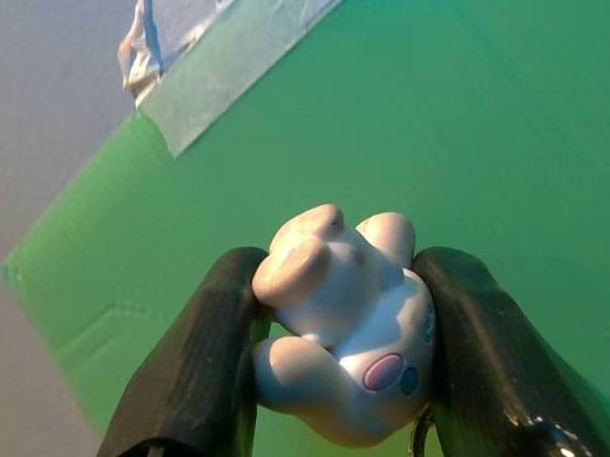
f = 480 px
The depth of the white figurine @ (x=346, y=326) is 3.0 in.
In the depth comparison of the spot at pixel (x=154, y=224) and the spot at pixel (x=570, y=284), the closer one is the spot at pixel (x=570, y=284).
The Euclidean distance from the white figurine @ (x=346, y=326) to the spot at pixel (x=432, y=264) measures 0.9 in.
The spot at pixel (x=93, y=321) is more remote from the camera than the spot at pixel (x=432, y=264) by 2.4 in.
